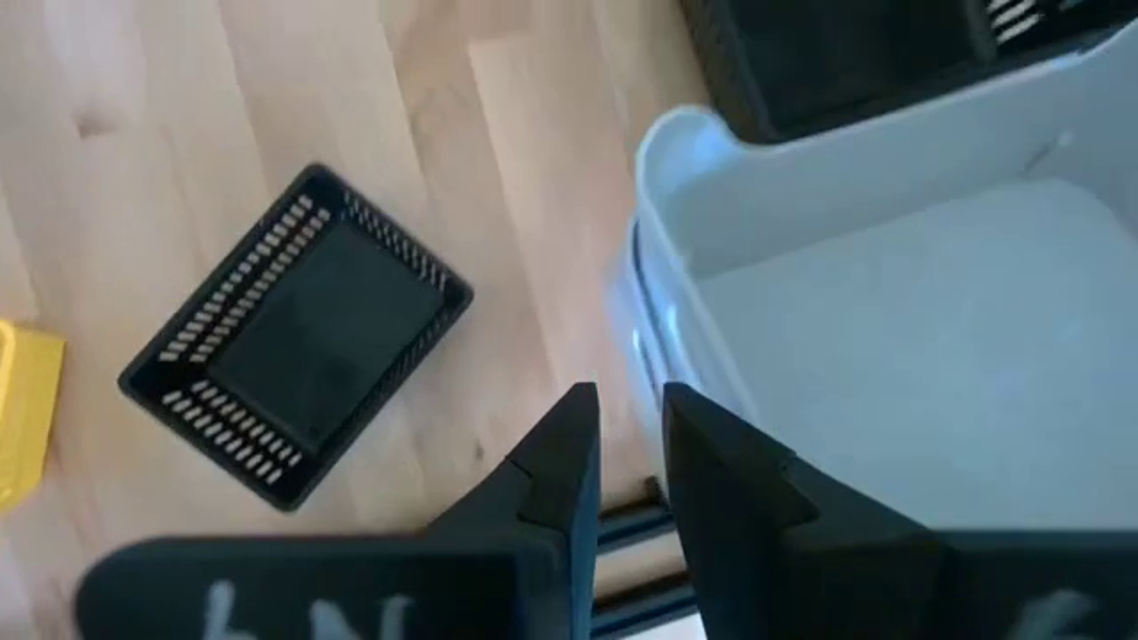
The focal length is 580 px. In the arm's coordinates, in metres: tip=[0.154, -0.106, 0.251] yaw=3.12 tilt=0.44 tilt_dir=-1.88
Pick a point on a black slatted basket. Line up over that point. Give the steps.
Black slatted basket: pixel (267, 374)
Where the gripper would land: (524, 373)
Gap right in the picture ≈ -0.157 m
Gap up in the picture ≈ 0.000 m
Picture right, in the arm's axes = (cos(yaw), sin(yaw)) = (cos(3.12), sin(3.12)) = (-1.000, 0.022)
Picture up, in the arm's axes = (-sin(yaw), cos(yaw)) = (-0.022, -1.000)
Move = gap right × picture right + gap up × picture up = -0.157 × (-1.000, 0.022) + 0.000 × (-0.022, -1.000) = (0.157, -0.003) m
Target = tip + move = (0.154, -0.106) + (0.157, -0.003) = (0.311, -0.109) m
Length of the move = √(0.157² + (-0.003)²) = 0.157 m
Lined up to begin with (within 0.02 m)? 0.157 ≥ 0.02, so no
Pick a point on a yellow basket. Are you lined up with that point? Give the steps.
Yellow basket: pixel (29, 347)
Where the gripper would land: (524, 373)
Gap right in the picture ≈ -0.269 m
Gap up in the picture ≈ 0.014 m
Picture right, in the arm's axes = (cos(yaw), sin(yaw)) = (cos(3.12), sin(3.12)) = (-1.000, 0.022)
Picture up, in the arm's axes = (-sin(yaw), cos(yaw)) = (-0.022, -1.000)
Move = gap right × picture right + gap up × picture up = -0.269 × (-1.000, 0.022) + 0.014 × (-0.022, -1.000) = (0.269, -0.020) m
Target = tip + move = (0.154, -0.106) + (0.269, -0.020) = (0.423, -0.126) m
Length of the move = √(0.269² + (-0.020)²) = 0.270 m
Lined up (within 0.02 m)? 0.270 ≥ 0.02, so no
